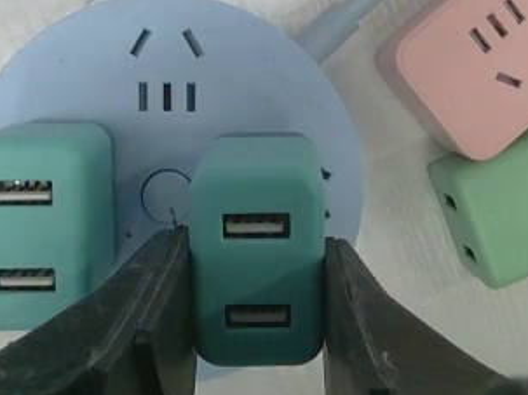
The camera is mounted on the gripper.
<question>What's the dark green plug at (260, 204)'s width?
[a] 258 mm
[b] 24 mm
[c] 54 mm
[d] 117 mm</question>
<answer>[b]</answer>
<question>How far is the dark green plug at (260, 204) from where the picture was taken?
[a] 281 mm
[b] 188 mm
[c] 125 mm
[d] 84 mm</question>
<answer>[c]</answer>
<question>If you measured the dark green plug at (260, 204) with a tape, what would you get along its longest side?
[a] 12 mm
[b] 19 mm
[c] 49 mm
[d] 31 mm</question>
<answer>[c]</answer>
